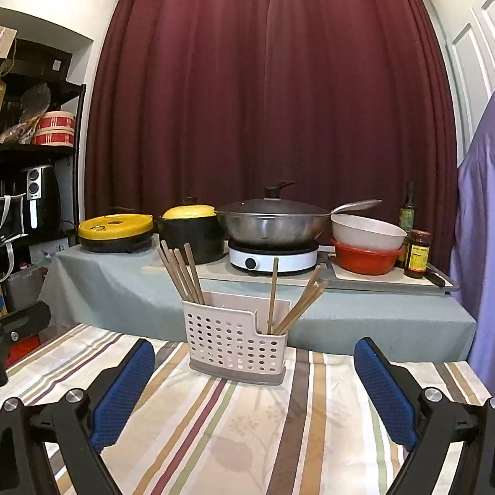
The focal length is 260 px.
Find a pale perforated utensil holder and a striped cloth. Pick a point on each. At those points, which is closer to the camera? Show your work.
Pale perforated utensil holder: at (227, 347), depth ≈ 43.8 cm
Striped cloth: at (213, 461), depth ≈ 27.4 cm
Comparison: 27.4 < 43.8
Closer to the camera: striped cloth
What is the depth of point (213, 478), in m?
0.245
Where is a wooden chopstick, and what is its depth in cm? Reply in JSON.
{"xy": [269, 326], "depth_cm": 42.1}
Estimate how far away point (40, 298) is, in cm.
75.9
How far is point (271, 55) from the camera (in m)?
0.815
